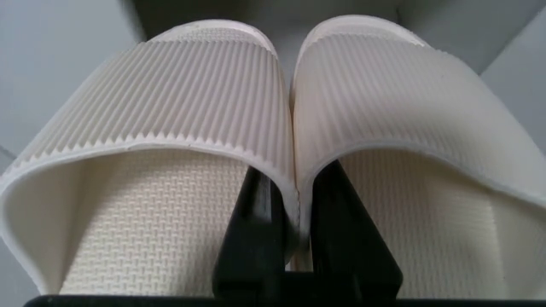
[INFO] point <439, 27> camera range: 26.9 cm
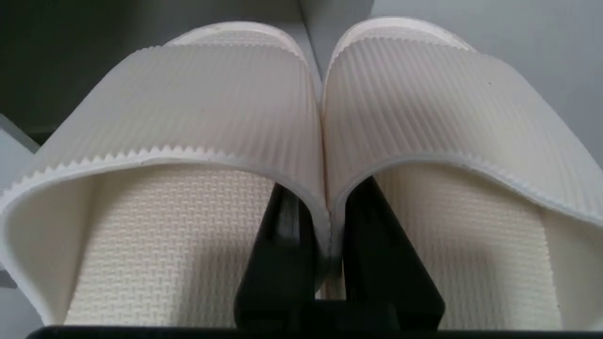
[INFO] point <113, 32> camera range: 41.7 cm
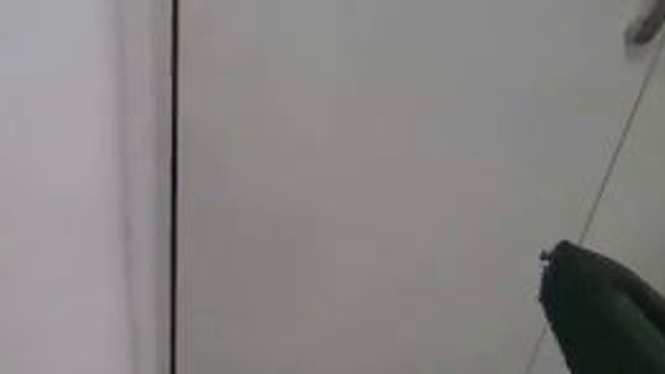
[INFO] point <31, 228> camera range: 78.8 cm
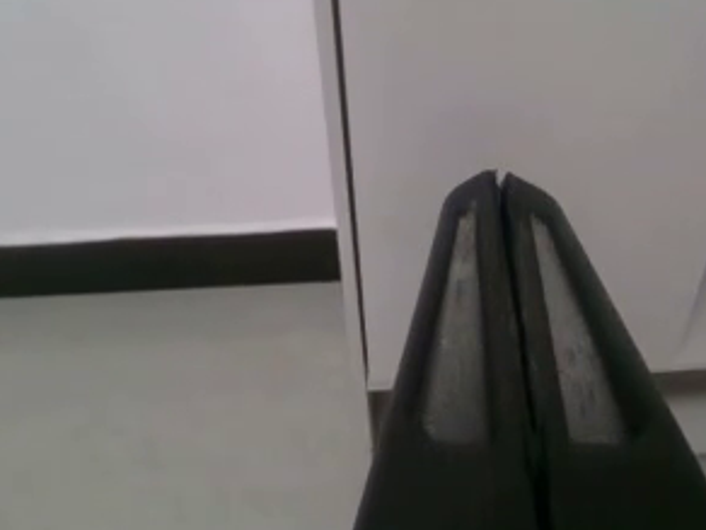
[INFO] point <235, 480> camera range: 78.7 cm
